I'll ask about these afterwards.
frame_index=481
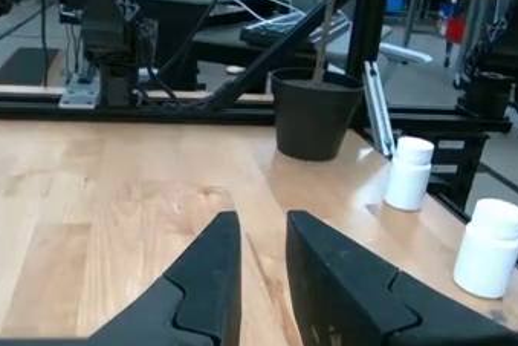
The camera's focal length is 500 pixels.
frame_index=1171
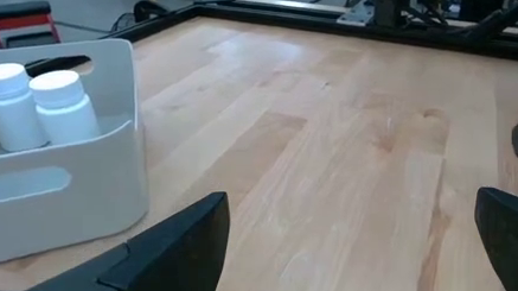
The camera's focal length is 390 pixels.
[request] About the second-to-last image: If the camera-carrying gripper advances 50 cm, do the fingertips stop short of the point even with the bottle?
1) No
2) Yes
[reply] 1
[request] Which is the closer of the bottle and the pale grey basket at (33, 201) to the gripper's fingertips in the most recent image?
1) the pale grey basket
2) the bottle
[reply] 1
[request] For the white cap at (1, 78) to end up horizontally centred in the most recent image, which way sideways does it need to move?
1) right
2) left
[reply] 1
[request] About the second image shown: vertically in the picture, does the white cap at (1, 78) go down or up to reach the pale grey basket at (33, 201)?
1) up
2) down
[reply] 2
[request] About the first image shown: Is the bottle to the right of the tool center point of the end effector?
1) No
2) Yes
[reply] 2
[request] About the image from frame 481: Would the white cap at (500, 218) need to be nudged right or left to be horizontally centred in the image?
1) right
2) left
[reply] 2
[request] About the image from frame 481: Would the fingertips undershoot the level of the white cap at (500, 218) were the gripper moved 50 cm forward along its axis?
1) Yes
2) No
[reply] 2
